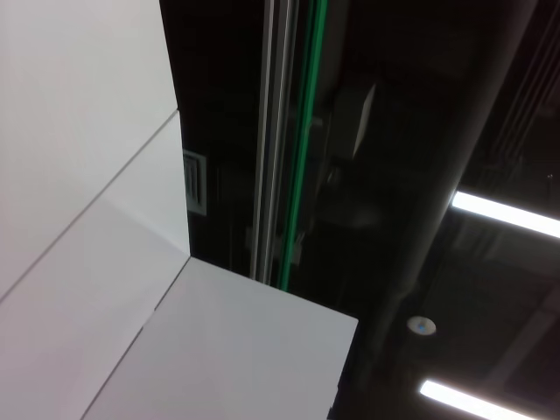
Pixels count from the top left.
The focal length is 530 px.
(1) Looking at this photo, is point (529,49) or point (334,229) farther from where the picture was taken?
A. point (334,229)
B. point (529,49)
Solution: A
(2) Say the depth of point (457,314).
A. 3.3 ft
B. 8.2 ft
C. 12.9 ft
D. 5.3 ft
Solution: C
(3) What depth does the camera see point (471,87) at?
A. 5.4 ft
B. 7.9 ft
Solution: B
